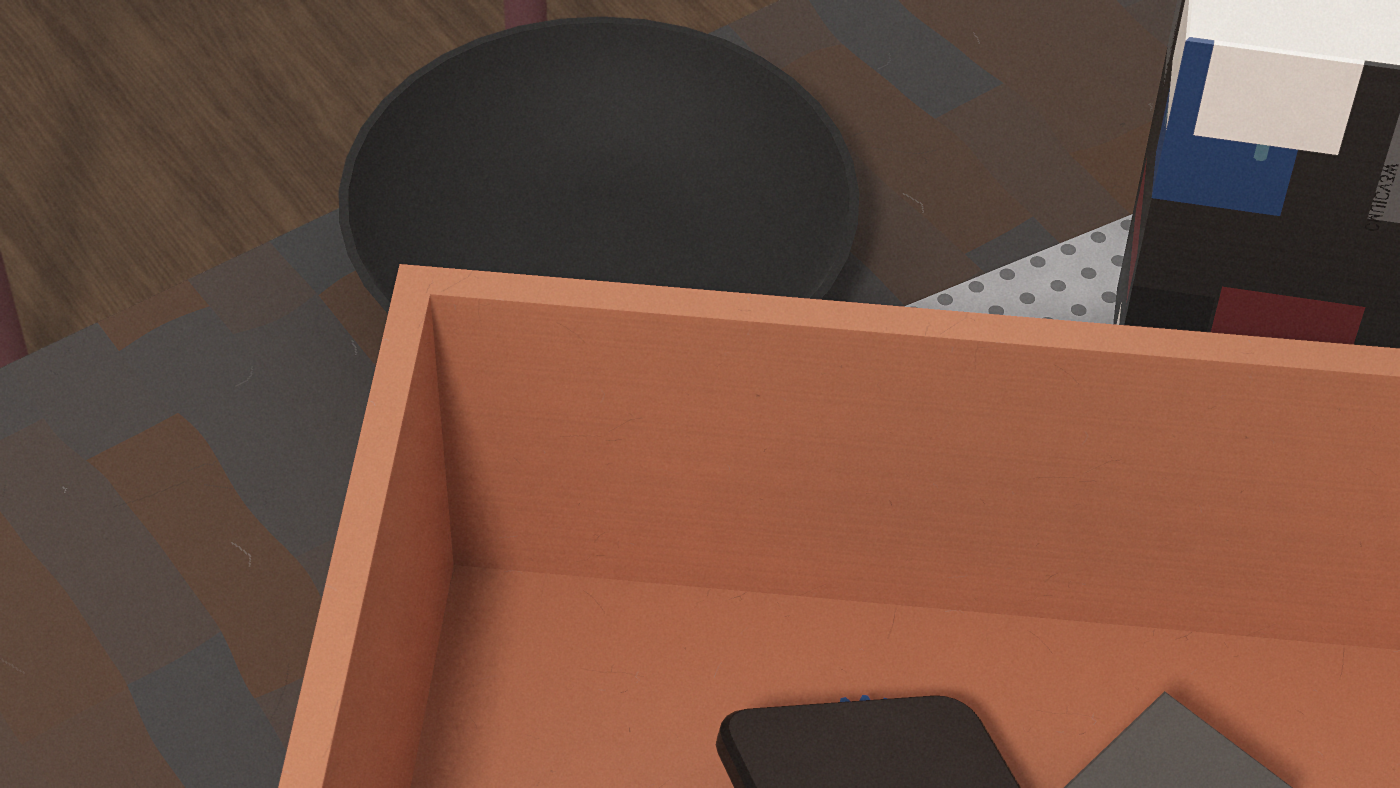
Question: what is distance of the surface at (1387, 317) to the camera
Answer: 74.9 centimeters

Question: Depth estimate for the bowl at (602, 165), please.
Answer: 87.0 centimeters

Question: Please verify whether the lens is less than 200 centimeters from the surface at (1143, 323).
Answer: yes

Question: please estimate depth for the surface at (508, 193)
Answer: 86.1 centimeters

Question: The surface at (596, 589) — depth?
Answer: 76.2 centimeters

